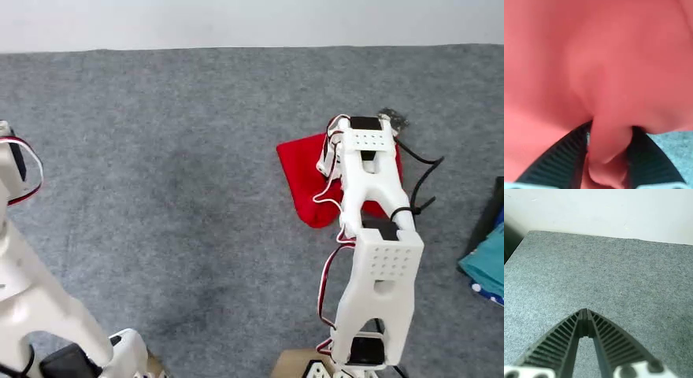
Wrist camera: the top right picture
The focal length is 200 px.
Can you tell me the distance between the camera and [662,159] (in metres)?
0.093

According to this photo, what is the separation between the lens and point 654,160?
92 mm

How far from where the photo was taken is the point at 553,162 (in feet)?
0.306

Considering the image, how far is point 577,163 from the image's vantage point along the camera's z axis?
0.095 m

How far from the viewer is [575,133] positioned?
0.375 ft

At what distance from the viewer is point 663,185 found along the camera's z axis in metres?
0.076

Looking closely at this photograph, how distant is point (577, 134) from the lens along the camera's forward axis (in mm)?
114

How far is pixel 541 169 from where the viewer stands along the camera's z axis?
8.9cm
